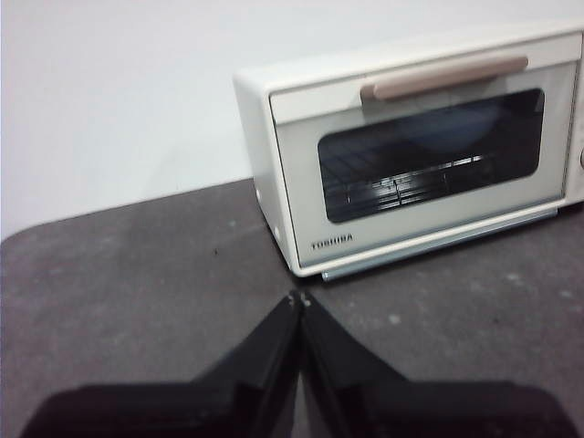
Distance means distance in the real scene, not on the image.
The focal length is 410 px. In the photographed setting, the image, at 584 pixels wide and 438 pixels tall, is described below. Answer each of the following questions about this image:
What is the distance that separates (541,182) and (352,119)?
224mm

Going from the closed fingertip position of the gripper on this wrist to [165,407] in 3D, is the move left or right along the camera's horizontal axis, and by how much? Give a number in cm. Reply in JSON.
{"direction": "left", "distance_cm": 1.8}

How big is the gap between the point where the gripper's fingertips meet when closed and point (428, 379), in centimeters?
21.6

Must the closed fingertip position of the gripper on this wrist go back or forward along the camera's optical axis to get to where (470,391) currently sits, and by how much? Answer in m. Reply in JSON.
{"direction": "back", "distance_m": 0.068}

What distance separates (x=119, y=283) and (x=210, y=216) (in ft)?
0.591

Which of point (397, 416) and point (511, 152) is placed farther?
point (511, 152)

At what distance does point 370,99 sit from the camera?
345 millimetres

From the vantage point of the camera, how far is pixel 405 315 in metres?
0.364

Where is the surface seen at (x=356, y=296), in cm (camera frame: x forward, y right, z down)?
(39.9, 5.5, 7.4)

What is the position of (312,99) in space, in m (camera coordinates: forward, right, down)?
(0.335, 0.011, -0.097)

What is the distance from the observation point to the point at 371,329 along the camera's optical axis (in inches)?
13.95

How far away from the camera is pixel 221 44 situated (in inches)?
26.75

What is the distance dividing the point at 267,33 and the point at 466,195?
45.4 centimetres

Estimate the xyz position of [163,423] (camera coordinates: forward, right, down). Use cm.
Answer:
(5.2, -1.7, 2.6)

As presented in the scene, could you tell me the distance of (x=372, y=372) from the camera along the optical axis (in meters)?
0.082

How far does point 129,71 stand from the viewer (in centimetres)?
66.3

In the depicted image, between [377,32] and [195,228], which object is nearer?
[195,228]

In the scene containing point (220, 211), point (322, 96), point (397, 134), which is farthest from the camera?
point (220, 211)

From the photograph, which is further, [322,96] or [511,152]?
[511,152]

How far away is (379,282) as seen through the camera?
41.4 centimetres

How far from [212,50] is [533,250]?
0.552 metres

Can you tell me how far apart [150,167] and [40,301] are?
30.8 centimetres

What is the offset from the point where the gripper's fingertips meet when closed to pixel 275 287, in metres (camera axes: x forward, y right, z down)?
(0.310, -0.026, 0.042)

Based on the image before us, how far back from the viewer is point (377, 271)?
431mm

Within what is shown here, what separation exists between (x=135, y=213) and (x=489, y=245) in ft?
1.796

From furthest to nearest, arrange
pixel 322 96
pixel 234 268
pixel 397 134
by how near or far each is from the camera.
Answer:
1. pixel 234 268
2. pixel 397 134
3. pixel 322 96

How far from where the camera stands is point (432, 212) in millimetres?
413
